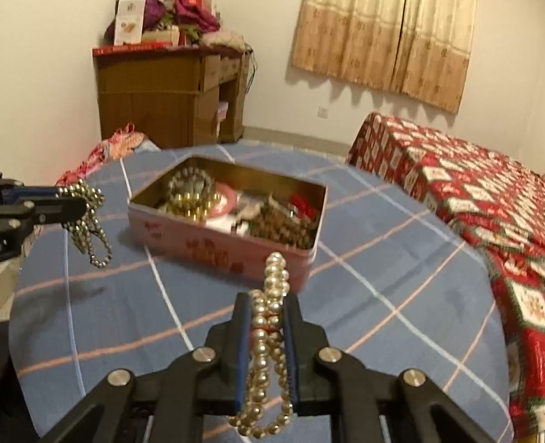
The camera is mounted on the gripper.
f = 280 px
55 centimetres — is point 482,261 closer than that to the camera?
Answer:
yes
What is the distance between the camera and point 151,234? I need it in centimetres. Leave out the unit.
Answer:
26.8
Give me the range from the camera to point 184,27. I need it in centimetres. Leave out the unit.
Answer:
121.1
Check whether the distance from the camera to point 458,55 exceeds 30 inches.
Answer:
yes
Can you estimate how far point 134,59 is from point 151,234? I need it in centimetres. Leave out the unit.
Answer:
121.8
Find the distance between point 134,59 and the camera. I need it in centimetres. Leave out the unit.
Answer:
103.6
